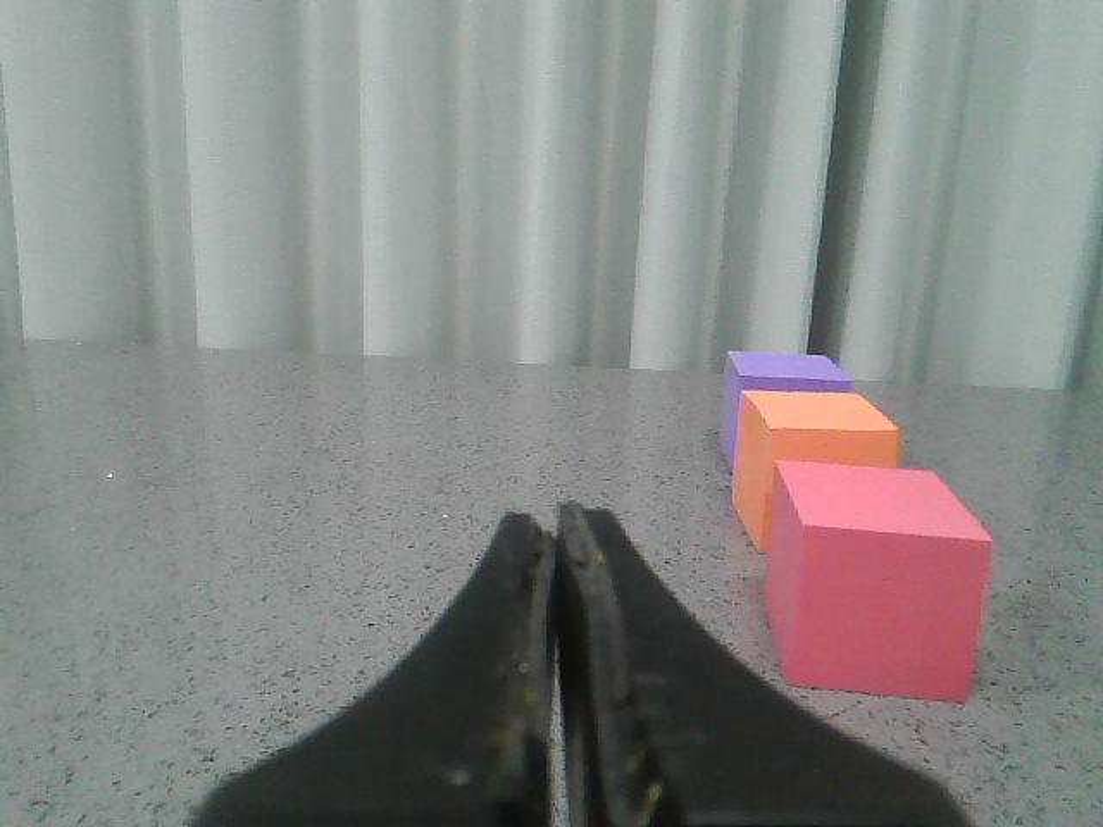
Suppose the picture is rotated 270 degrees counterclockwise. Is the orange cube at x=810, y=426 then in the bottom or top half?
Bottom.
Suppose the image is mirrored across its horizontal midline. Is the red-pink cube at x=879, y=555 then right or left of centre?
Right.
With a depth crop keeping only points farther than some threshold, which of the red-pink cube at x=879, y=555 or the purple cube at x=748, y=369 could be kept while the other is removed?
The purple cube.
